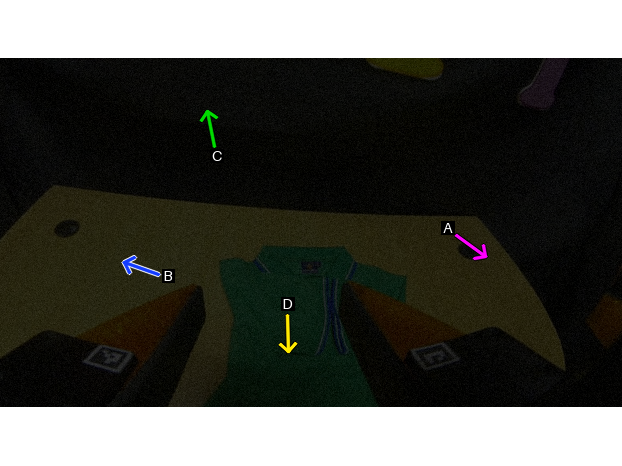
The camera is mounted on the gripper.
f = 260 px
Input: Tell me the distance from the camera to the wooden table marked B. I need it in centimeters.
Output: 32.7 centimetres.
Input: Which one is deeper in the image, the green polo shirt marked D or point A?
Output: Point A.
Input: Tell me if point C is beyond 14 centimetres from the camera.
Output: Yes.
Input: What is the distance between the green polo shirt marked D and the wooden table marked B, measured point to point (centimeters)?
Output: 28.7 centimetres.
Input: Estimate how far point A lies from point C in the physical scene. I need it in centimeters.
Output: 66.2 centimetres.
